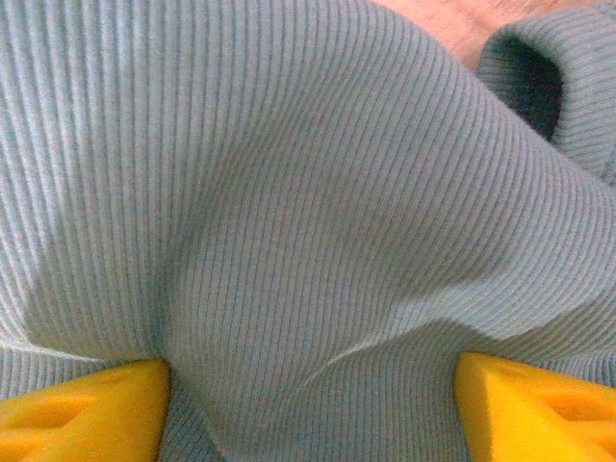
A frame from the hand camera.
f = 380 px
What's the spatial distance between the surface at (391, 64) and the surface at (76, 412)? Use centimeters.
9 cm
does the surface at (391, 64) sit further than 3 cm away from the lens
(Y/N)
Y
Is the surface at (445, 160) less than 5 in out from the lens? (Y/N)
Y
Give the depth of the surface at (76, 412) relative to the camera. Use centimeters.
7 cm
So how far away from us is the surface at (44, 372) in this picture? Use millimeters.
81 mm
